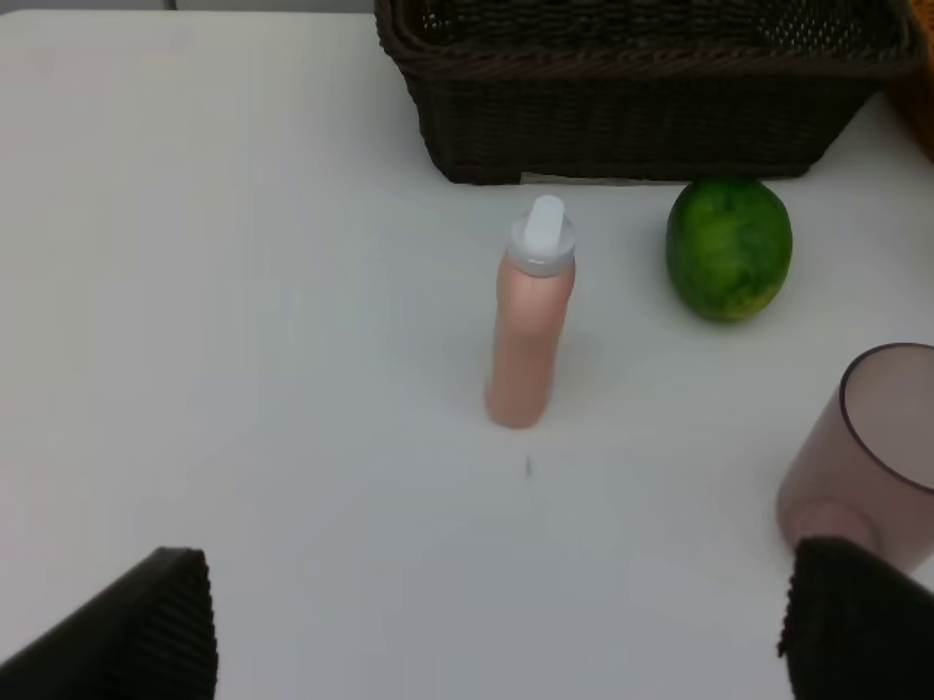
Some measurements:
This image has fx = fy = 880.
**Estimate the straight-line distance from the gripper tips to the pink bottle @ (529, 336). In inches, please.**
Roughly 10.0 inches.

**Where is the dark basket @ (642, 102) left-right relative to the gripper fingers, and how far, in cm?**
Right by 8.9 centimetres.

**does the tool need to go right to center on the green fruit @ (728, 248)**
Yes.

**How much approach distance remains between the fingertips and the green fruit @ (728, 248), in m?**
Roughly 0.325 metres.

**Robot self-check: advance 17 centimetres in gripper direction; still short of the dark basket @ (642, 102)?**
Yes.

